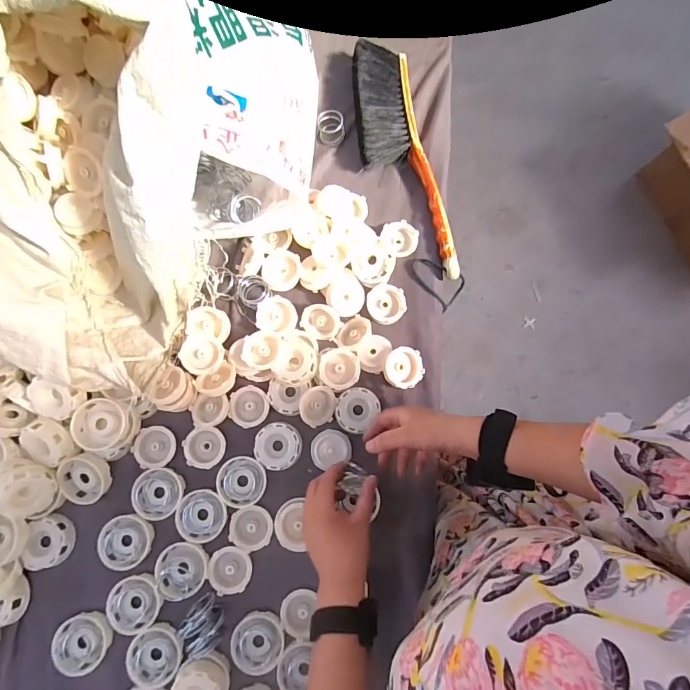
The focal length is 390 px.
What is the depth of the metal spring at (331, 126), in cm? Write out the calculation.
Endpoints: (331, 109), (331, 147)
True size ≈ 5.7 cm
Size in pixels = 147 − 109 = 38 px
Depth = focal length × true size / size in pixels = 390 × 5.7 / 38 = 58.5 cm
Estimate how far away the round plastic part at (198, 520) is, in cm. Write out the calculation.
Endpoints: (201, 489), (201, 544)
True size ≈ 7.0 cm
Size in pixels = 544 − 489 = 55 px
Depth = focal length × true size / size in pixels = 390 × 7.0 / 55 = 49.6 cm
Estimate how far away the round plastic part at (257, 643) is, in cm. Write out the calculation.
Endpoints: (257, 610), (257, 676)
True size ≈ 8.0 cm
Size in pixels = 676 − 610 = 66 px
Depth = focal length × true size / size in pixels = 390 × 8.0 / 66 = 47.3 cm
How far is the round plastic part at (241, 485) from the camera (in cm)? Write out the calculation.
Endpoints: (240, 456), (240, 508)
True size ≈ 6.7 cm
Size in pixels = 508 − 456 = 52 px
Depth = focal length × true size / size in pixels = 390 × 6.7 / 52 = 50.2 cm
